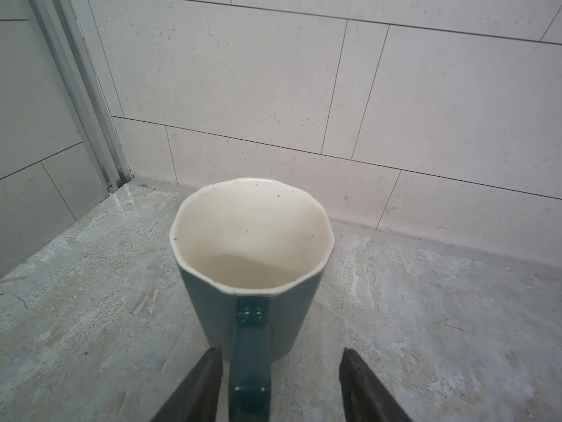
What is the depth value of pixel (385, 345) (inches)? I'd estimate 7.7 in.
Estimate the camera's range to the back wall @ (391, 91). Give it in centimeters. It's about 24.8 cm away.
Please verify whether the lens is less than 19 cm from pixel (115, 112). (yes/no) No
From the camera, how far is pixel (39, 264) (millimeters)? Somewhere near 226 mm.
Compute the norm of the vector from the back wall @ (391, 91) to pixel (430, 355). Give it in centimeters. I'd say 23.3 cm.
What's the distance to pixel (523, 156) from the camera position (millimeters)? About 252 mm from the camera.
